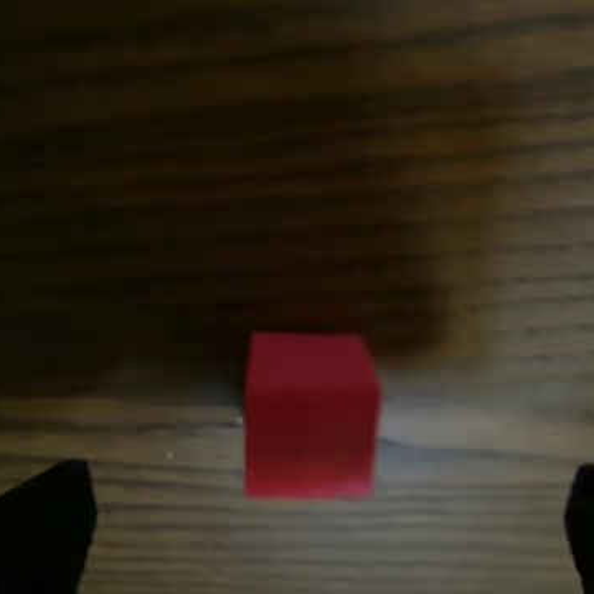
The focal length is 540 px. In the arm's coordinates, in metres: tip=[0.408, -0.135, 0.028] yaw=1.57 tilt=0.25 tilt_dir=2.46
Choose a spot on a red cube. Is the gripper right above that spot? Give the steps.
Red cube: at (311, 414)
Spot straight below the gripper: (320, 471)
Error right in the picture ≈ -0.002 m
Error up in the picture ≈ 0.012 m
Picture right, in the arm's axes = (cos(yaw), sin(yaw)) = (cos(1.57), sin(1.57)) = (0.001, 1.000)
Picture up, in the arm's axes = (-sin(yaw), cos(yaw)) = (-1.000, 0.001)
Move = error right × picture right + error up × picture up = -0.002 × (0.001, 1.000) + 0.012 × (-1.000, 0.001) = (-0.012, -0.002) m
Goal = tip + move = (0.408, -0.135) + (-0.012, -0.002) = (0.396, -0.137) m
Distance to move = √((-0.012)² + (-0.002)²) = 0.012 m
Lined up (within 0.02 m)? 0.012 < 0.02, so yes
